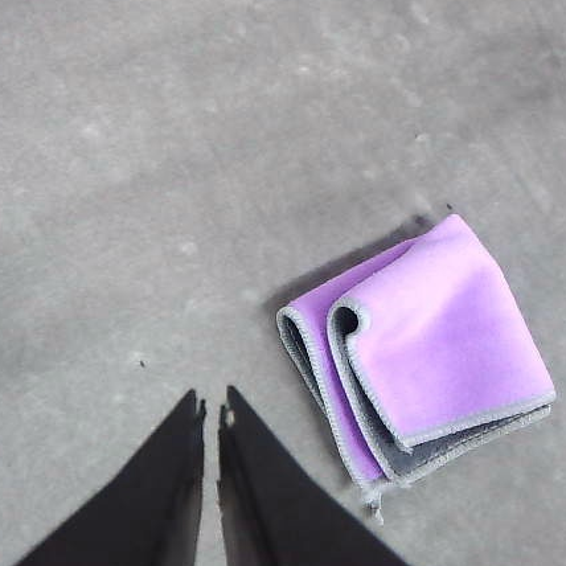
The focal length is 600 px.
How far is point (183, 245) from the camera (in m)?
0.346
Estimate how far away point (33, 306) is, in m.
0.320
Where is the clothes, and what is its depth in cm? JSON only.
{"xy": [425, 352], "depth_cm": 34.4}
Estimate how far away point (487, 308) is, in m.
0.359
